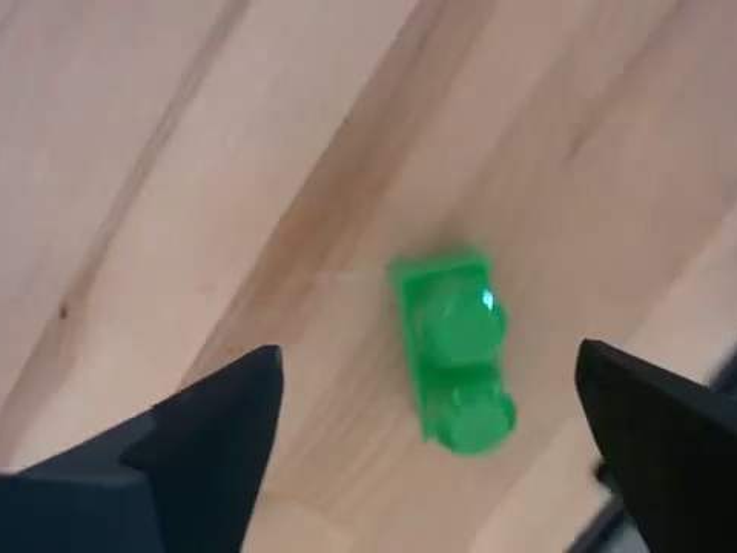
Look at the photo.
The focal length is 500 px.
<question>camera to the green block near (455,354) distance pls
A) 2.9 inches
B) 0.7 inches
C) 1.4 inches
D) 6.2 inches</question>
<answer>D) 6.2 inches</answer>
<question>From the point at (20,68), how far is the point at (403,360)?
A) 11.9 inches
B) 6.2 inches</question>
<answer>B) 6.2 inches</answer>
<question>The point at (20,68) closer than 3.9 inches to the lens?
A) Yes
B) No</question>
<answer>B) No</answer>
